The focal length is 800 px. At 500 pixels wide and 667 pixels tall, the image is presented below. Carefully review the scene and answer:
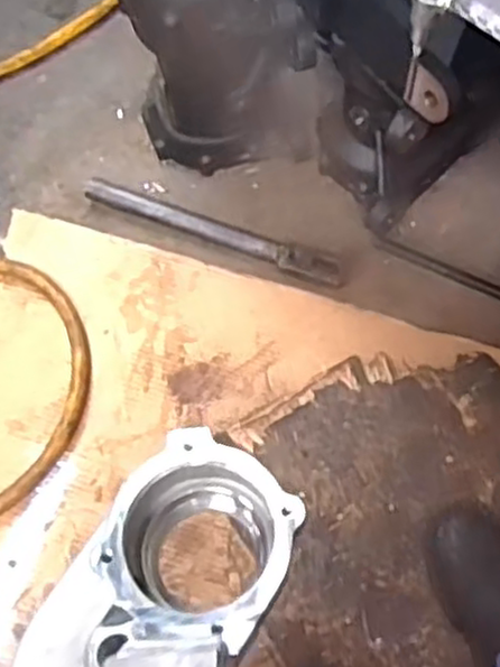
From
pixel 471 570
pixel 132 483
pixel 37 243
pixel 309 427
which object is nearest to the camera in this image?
pixel 132 483

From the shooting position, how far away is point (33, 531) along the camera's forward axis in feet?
2.757

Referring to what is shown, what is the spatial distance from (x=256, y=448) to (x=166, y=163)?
0.398m

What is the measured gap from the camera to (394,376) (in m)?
0.905

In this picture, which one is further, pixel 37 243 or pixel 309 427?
pixel 37 243

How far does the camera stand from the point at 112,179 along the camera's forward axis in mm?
1013

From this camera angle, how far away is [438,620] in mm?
801

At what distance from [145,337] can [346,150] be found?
0.337 m

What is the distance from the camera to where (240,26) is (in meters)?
0.813

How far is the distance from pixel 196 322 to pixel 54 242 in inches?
7.87

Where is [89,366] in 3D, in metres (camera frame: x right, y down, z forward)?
(-0.178, 0.035, 0.911)

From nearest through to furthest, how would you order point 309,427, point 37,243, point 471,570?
point 471,570 → point 309,427 → point 37,243

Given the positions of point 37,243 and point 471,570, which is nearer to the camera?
point 471,570

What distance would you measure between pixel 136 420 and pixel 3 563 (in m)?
0.191

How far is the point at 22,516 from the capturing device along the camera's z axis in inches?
33.38

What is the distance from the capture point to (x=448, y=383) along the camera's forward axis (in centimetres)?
90.3

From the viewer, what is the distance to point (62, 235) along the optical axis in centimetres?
97.6

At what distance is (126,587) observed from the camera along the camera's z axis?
568mm

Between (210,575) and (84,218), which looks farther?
(84,218)

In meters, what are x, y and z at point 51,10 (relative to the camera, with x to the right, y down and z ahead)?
(-0.287, -0.469, 1.163)

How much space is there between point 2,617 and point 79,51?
729mm

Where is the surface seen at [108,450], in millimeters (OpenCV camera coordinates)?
(-151, 124, 878)

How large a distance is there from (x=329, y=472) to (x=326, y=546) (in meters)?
0.077
